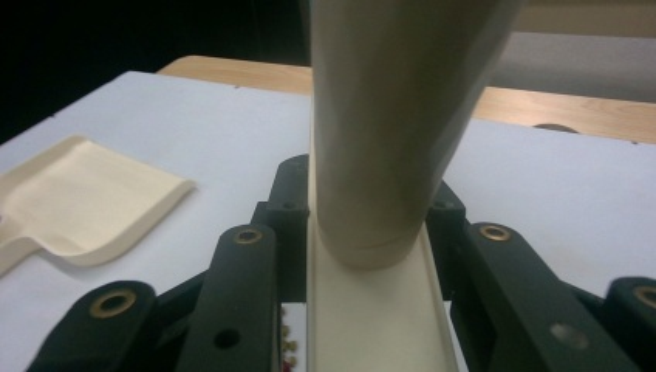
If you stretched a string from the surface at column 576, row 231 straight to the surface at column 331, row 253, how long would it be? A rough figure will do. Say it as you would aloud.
twenty-one centimetres
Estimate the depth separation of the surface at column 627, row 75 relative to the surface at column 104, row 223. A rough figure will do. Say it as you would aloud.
one hundred twenty-nine centimetres
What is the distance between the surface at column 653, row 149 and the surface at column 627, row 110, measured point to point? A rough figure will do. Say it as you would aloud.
nine centimetres
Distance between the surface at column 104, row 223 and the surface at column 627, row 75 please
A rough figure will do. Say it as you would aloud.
two hundred eleven centimetres
